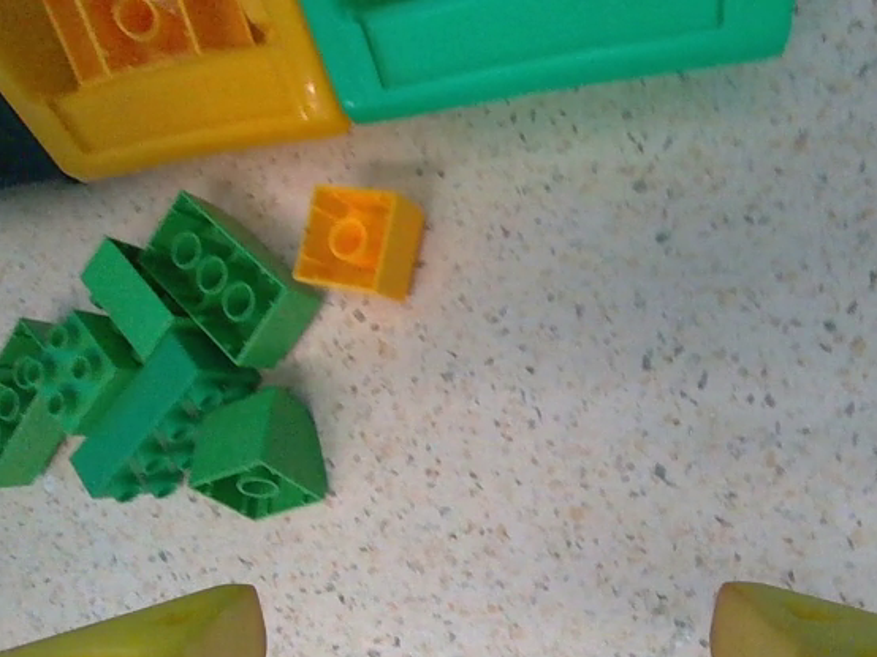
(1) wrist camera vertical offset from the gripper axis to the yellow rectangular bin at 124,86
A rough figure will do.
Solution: up by 7 cm
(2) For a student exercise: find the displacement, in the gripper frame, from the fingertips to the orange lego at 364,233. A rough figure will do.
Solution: left by 4 cm, up by 3 cm and forward by 13 cm
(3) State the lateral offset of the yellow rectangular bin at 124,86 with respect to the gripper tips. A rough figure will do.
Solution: left by 12 cm
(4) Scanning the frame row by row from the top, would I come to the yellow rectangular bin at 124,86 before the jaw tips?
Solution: yes
